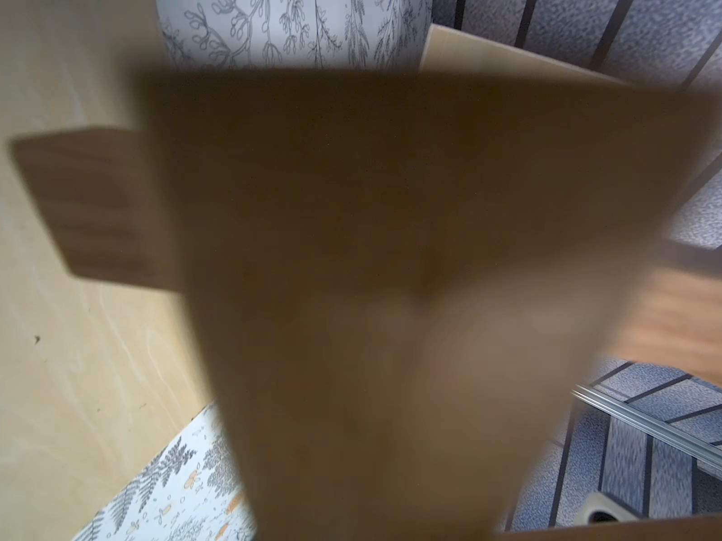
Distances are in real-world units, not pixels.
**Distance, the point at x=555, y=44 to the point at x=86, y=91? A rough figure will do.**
485 mm

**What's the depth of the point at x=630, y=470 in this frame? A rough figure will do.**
808 mm

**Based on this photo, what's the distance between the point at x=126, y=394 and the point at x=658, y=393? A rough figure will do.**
1072 mm

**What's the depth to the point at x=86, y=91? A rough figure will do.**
120 mm

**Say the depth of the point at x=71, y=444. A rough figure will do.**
169 mm

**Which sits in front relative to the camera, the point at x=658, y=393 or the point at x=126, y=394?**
The point at x=126, y=394

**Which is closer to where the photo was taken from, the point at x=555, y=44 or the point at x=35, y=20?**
The point at x=35, y=20

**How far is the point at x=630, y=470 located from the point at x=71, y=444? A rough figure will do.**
1132 mm

